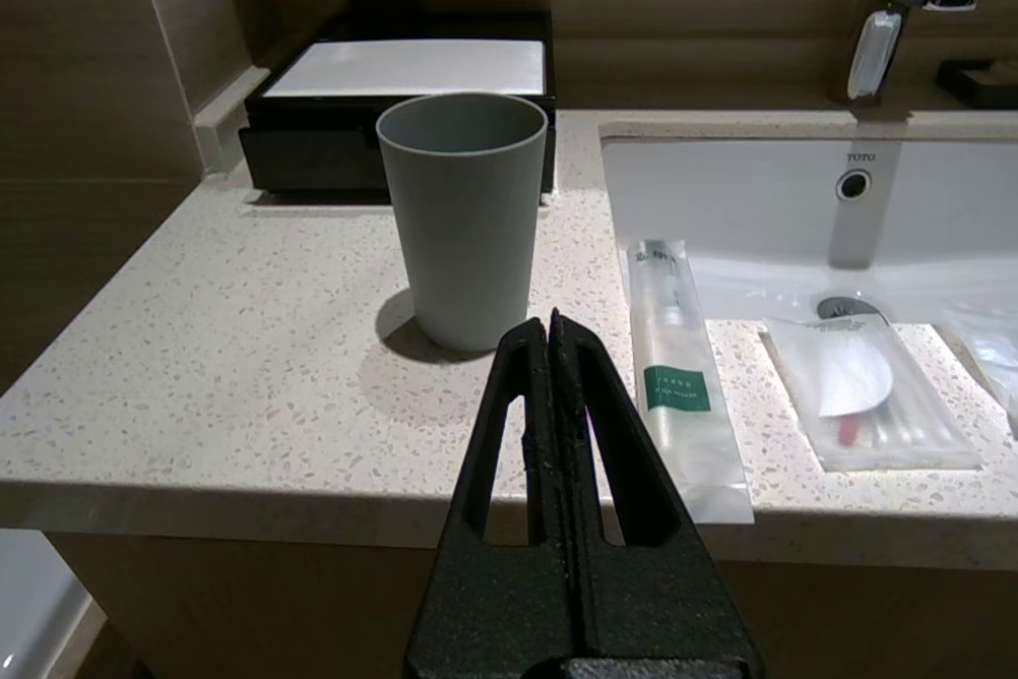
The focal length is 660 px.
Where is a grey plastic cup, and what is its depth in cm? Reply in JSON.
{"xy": [467, 252], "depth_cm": 30.6}
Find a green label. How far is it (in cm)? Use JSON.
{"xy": [676, 387], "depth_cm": 30.8}
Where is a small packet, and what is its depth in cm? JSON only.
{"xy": [879, 425], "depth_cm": 29.7}
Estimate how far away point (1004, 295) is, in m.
0.589
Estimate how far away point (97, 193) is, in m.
0.537
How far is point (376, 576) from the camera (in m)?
0.328
